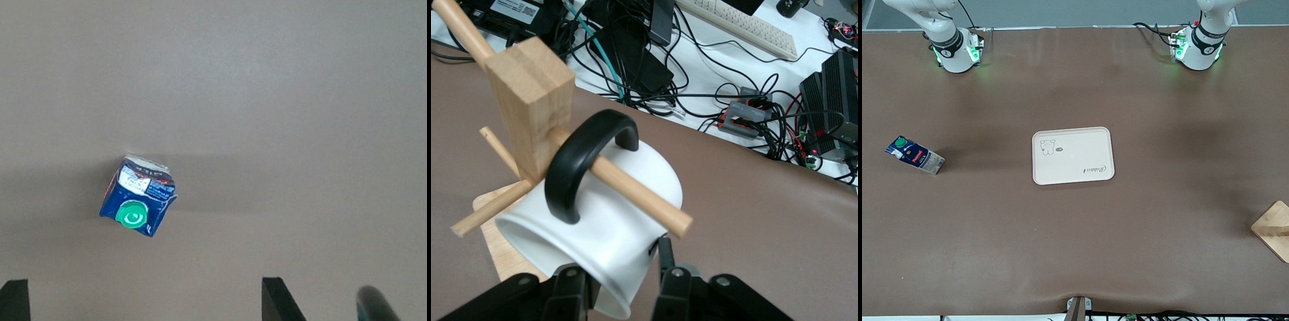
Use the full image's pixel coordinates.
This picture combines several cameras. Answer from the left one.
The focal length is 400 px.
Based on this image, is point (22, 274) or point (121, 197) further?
point (22, 274)

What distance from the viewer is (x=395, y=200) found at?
2.284 feet

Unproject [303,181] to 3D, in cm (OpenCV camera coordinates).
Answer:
(14.6, 3.4, 67.3)

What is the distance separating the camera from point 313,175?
67.3 centimetres

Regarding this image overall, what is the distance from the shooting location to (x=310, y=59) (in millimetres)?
644

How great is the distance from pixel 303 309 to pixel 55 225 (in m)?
0.445

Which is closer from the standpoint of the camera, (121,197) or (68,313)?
(121,197)

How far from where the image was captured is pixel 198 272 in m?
0.676

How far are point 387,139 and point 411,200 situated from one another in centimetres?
11.2

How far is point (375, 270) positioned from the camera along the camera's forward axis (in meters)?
0.711

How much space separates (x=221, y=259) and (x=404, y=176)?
0.334 meters

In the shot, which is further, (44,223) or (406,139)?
(406,139)

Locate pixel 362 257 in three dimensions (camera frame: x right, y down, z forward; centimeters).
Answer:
(25.0, 16.3, 70.5)

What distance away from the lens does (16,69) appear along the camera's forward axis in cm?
59.1

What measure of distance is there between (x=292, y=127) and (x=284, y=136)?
1.7cm

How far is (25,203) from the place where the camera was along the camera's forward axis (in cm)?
62.3

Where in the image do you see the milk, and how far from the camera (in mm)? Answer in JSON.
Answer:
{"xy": [139, 197], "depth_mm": 441}

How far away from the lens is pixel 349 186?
68.3 cm
